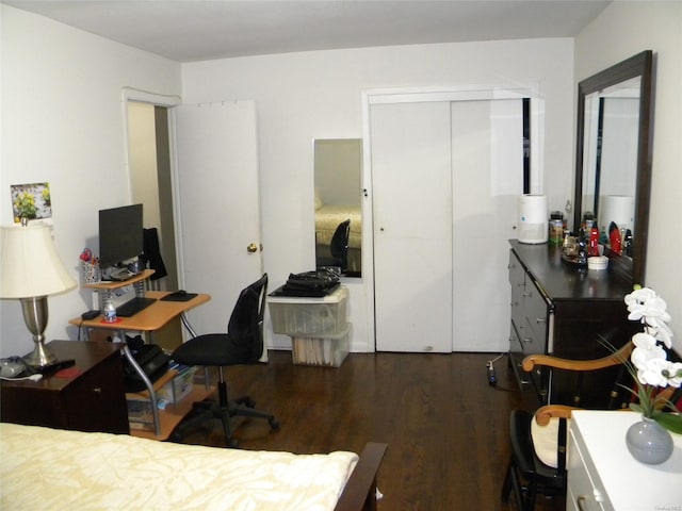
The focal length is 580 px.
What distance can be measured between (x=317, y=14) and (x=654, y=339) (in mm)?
2541

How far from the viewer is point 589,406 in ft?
8.87

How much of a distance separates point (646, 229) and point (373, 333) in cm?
247

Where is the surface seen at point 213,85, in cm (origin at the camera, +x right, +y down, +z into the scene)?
(-104, -139, 475)

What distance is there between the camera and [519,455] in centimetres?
233

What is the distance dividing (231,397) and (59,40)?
2.45 meters

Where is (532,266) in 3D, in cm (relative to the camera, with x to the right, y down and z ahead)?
(109, 6, 329)

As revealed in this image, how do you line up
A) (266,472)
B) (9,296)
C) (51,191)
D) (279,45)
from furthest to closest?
(279,45) → (51,191) → (9,296) → (266,472)

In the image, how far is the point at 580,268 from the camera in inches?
126

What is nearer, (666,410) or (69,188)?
(666,410)

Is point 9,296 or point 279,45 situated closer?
point 9,296

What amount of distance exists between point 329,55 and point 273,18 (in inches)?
46.5

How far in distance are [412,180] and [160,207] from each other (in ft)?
7.46

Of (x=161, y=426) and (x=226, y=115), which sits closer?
(x=161, y=426)

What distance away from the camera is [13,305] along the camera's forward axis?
297cm

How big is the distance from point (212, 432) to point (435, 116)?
2.78 m

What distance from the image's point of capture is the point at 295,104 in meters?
4.62

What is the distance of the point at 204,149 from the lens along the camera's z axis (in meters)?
4.60

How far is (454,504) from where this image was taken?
2711 millimetres

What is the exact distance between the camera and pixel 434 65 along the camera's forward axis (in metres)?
4.39

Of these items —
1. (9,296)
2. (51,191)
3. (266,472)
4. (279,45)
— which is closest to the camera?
(266,472)

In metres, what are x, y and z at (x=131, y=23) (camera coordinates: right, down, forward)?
(-1.22, -1.35, 3.38)

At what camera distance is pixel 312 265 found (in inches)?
188
